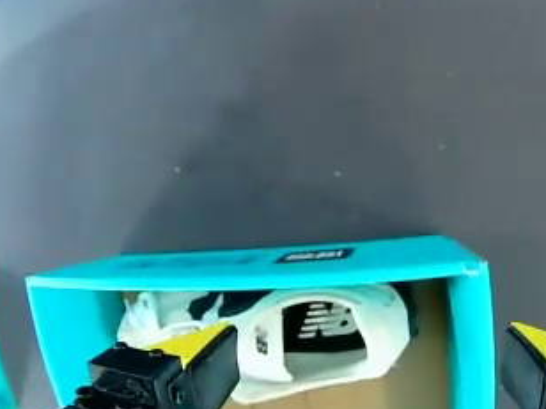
Ranking the surface at [236, 266] and the surface at [358, 89] by distance from the camera, which comes out farther?

The surface at [358, 89]

Ranking the surface at [139, 23] and the surface at [307, 349] by distance from the camera, which comes out farther?

The surface at [139, 23]

What is the Euclidean distance between the surface at [321, 62] and the surface at [307, 349]?

26.6 cm

